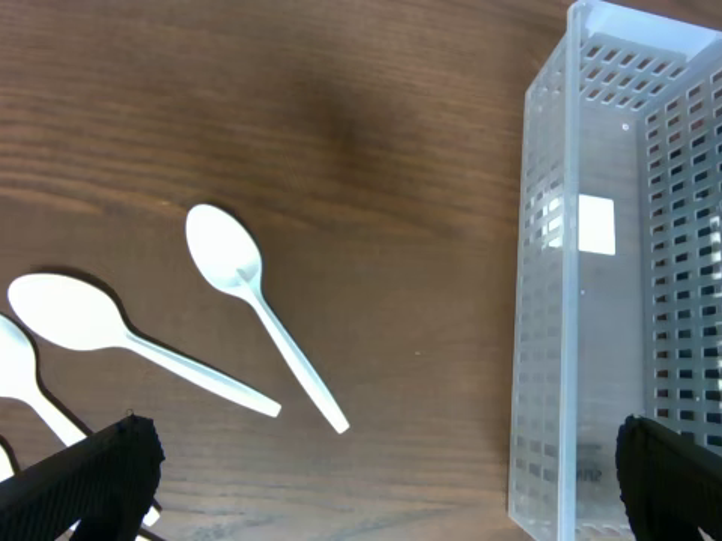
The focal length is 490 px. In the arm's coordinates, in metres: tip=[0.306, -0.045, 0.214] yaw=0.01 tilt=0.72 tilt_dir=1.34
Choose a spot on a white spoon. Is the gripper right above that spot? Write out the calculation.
White spoon: at (223, 248)
Where the gripper would land: (306, 406)
Gap right in the picture ~ -0.058 m
Gap up in the picture ~ 0.098 m
Picture right, in the arm's axes = (cos(yaw), sin(yaw)) = (cos(0.01), sin(0.01)) = (1.000, 0.010)
Picture up, in the arm's axes = (-sin(yaw), cos(yaw)) = (-0.010, 1.000)
Move = gap right * picture right + gap up * picture up = -0.058 * (1.000, 0.010) + 0.098 * (-0.010, 1.000) = (-0.059, 0.097) m
New position = tip + move = (0.306, -0.045) + (-0.059, 0.097) = (0.247, 0.052) m
Length of the move = sqrt((-0.059)**2 + 0.097**2) = 0.114 m
Lined up (within 0.02 m)? 0.114 >= 0.02, so no
